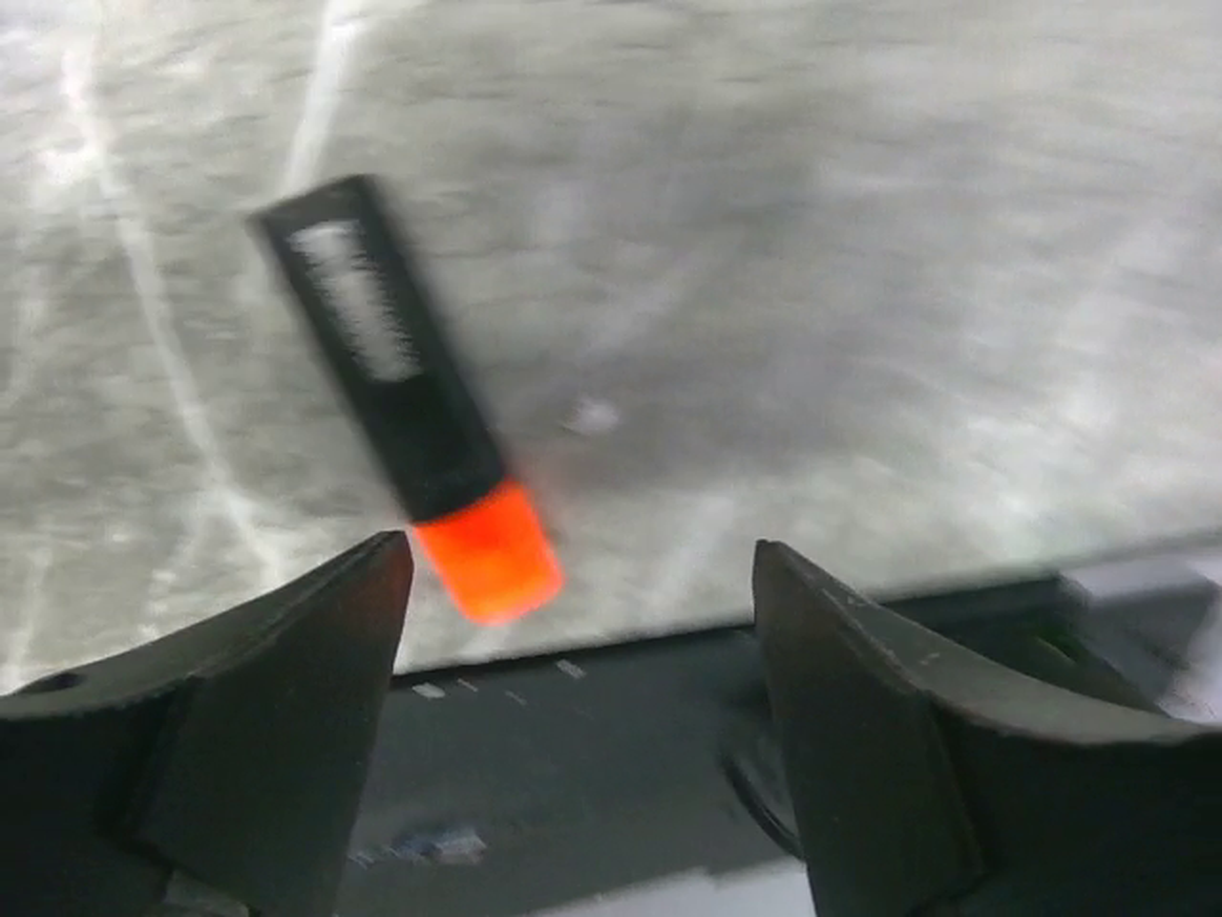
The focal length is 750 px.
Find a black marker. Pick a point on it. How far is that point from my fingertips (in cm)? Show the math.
Where the fingertips would meet: at (578, 552), depth ≈ 14.9 cm
Black marker: at (337, 247), depth ≈ 14.1 cm
Forward = object depth - fingertip depth = 14.1 - 14.9 = -0.8 cm
Right of the fingertips ≈ -4.6 cm
Down from the fingertips ≈ -5.9 cm
Total distance = sqrt(forward^2 + right^2 + down^2) = sqrt((-0.8)^2 + (-4.6)^2 + (-5.9)^2) = 7.5 cm
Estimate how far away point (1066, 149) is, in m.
0.191
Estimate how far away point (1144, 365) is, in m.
0.236
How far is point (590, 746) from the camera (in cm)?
23.7
